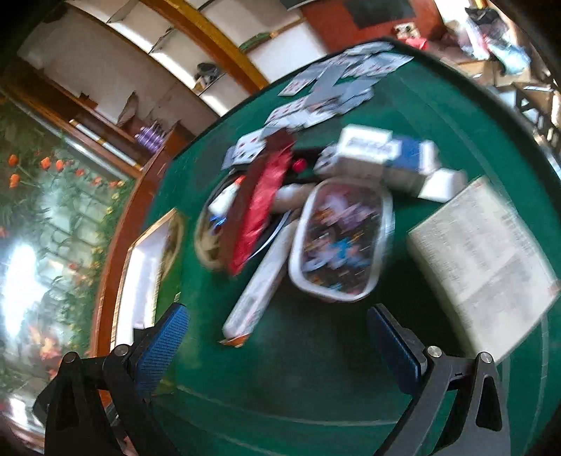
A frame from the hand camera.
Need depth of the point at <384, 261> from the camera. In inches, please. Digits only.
6
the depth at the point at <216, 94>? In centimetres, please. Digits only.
123
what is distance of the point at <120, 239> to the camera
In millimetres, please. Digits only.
1009
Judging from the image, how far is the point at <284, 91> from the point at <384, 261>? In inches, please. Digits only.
18
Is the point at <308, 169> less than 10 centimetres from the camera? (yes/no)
no
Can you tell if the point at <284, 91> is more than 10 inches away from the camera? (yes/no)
yes
